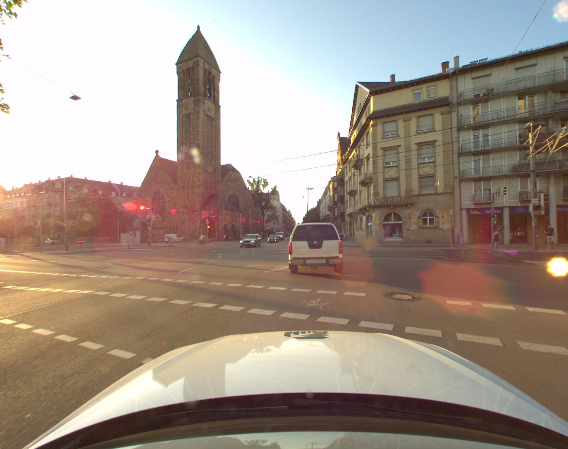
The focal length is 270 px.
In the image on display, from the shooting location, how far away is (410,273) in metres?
9.06

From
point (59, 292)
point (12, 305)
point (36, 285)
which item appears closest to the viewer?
point (12, 305)

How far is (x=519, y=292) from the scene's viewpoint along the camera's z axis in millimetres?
6008

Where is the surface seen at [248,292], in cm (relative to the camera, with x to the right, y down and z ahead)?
(-89, 174, 709)

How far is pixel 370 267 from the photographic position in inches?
420

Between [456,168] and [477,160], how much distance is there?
2.12 meters

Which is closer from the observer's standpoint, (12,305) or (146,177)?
(12,305)

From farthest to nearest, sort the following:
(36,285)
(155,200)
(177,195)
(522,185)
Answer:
(155,200) → (177,195) → (522,185) → (36,285)

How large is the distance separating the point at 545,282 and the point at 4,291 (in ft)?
53.1

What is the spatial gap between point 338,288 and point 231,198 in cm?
6983

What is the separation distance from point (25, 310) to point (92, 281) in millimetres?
3733

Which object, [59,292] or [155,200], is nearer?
[59,292]

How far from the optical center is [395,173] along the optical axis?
3154 cm

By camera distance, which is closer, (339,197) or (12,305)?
(12,305)

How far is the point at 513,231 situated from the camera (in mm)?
29253

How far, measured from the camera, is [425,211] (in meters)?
29.9

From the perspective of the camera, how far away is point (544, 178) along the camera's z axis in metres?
25.3

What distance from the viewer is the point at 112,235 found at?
74.8 m

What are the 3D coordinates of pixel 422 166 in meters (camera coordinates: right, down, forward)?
(15.95, -6.51, 30.06)

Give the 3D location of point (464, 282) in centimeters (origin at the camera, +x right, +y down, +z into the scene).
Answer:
(512, 161, 730)

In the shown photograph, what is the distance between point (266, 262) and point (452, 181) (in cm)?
2513

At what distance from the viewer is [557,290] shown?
241 inches

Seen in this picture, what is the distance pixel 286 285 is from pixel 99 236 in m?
91.5
